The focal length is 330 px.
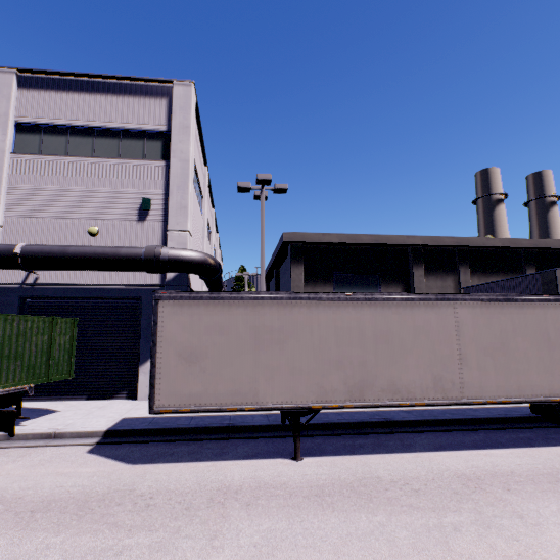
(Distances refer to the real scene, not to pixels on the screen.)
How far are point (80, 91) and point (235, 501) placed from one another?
721 inches

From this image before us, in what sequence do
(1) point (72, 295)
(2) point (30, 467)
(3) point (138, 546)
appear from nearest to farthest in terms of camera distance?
(3) point (138, 546) → (2) point (30, 467) → (1) point (72, 295)

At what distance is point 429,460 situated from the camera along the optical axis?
7.82m

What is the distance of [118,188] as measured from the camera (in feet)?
48.9

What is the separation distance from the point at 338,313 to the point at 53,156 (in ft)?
49.0

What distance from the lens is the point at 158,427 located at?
9.41m

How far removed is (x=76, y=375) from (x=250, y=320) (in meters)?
10.3

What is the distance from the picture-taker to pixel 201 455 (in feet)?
26.3

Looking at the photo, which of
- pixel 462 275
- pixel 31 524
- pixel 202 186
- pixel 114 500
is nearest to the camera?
pixel 31 524

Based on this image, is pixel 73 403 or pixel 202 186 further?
pixel 202 186

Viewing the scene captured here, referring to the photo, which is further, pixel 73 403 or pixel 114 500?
pixel 73 403

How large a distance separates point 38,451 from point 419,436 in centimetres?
1055

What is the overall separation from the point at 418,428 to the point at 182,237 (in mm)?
11838

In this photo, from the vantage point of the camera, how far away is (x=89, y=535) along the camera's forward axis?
4.69 m

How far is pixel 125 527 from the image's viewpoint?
4.91 metres

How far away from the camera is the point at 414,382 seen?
325 inches

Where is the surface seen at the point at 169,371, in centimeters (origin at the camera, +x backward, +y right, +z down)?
(-750, -261, 216)

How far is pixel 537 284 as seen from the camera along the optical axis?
68.1 feet

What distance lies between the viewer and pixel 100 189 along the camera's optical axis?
14802 millimetres

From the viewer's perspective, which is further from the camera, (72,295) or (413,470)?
(72,295)

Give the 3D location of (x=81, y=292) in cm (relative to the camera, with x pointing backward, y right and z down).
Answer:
(-1392, -868, 58)

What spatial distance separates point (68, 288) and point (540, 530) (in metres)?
16.2

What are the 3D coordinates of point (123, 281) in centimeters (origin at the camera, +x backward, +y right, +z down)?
(-1425, -697, 10)
